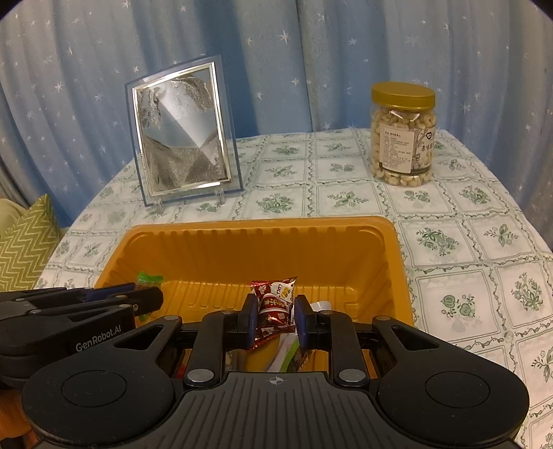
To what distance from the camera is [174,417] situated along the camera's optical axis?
41 mm

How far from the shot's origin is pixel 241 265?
0.251 m

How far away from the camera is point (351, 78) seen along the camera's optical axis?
1.679ft

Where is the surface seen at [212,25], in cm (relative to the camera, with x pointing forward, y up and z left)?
(43.6, 49.9, 14.8)

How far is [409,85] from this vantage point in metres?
0.295

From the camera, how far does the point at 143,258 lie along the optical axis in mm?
262

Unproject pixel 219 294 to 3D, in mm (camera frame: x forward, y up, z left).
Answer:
(259, -58, 58)

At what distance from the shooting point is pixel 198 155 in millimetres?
360

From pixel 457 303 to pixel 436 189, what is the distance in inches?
7.63

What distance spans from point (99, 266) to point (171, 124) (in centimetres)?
24.2

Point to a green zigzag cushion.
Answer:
(24, 245)

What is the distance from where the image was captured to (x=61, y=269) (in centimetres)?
33.4

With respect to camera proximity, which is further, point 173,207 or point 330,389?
point 173,207

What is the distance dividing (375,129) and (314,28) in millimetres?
291

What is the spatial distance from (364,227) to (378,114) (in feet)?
0.680

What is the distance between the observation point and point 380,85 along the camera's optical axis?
306 millimetres

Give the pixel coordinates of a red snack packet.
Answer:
[275, 301]

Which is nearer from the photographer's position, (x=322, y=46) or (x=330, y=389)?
(x=330, y=389)

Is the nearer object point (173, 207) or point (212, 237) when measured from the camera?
point (212, 237)
